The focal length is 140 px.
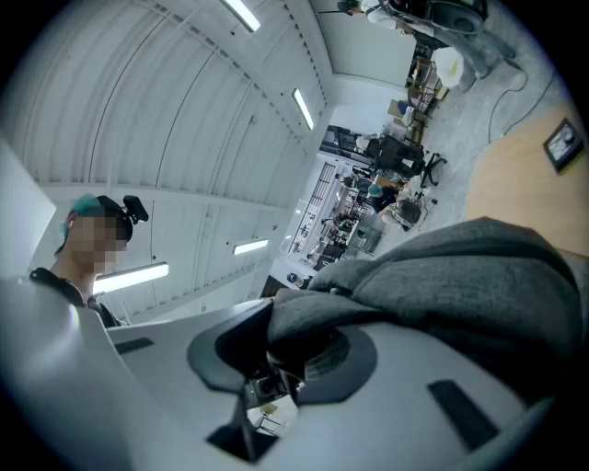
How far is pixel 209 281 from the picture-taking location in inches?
99.52

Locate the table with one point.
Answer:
(520,179)

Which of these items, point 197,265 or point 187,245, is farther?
point 197,265

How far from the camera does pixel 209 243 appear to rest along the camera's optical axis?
2.162 metres

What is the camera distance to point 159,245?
138.9cm

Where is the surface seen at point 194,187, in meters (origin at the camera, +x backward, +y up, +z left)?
(-1.528, 0.610, 1.188)

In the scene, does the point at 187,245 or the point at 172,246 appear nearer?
the point at 172,246

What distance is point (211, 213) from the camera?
1.955 m

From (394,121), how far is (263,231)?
4.715 metres

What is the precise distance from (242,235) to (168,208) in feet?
5.366

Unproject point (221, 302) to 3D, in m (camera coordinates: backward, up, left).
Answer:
(-3.149, -1.703, 1.698)

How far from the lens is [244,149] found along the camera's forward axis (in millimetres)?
1918

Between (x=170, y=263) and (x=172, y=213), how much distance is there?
0.744 meters

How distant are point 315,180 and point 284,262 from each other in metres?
3.132

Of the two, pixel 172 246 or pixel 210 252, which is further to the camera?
pixel 210 252

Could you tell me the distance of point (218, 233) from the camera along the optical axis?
225.8 cm

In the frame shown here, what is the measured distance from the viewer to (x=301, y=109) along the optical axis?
2.043 m

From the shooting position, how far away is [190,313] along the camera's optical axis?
2.284 m
